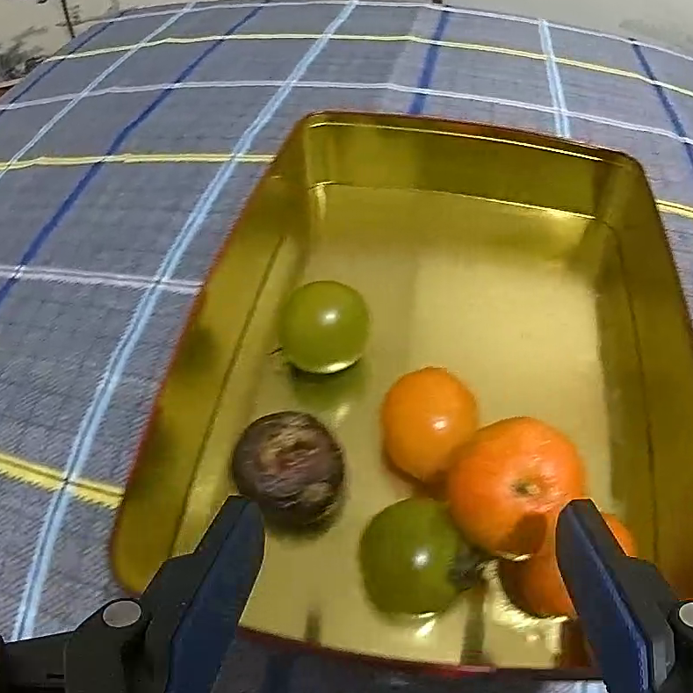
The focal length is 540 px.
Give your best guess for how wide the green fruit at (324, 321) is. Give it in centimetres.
3.4 centimetres
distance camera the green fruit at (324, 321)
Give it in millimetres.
197 millimetres
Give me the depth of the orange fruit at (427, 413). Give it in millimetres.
177 millimetres
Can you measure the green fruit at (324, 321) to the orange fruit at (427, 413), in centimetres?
5.3 centimetres
